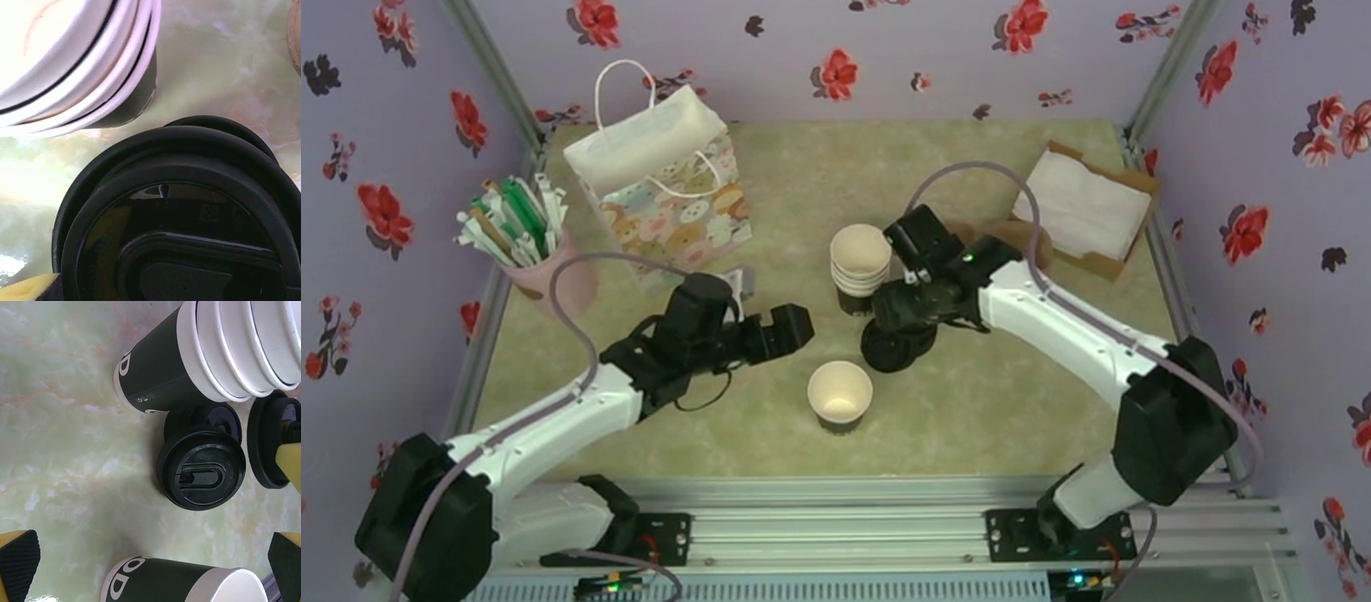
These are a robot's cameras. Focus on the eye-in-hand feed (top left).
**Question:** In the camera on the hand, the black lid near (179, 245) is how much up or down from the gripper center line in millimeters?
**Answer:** 16 millimeters up relative to the gripper axis.

